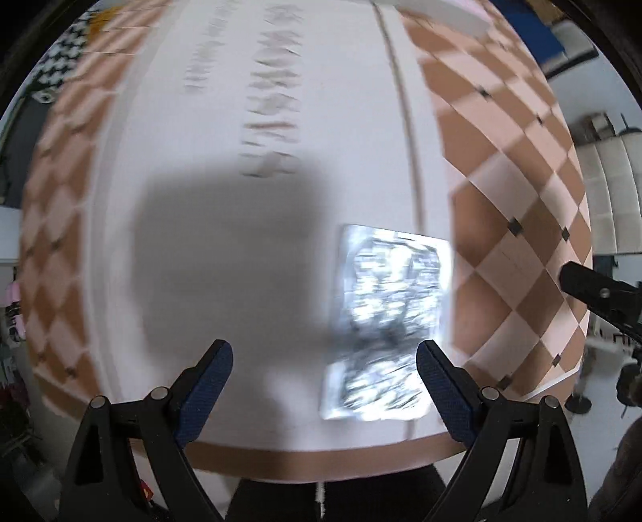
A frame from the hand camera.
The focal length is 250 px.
Between the spot at pixel <492, 135> and the spot at pixel <191, 330>, the one more in the foreground is the spot at pixel <191, 330>.
Seen from the camera, the spot at pixel <181, 225> lies at a depth of 119 mm.
Measured from the camera, the spot at pixel <265, 462> is 119 mm away.
From the lens, the spot at pixel <153, 150> is about 115 mm away.
The scene depth at the spot at pixel <529, 336> is 131 mm.
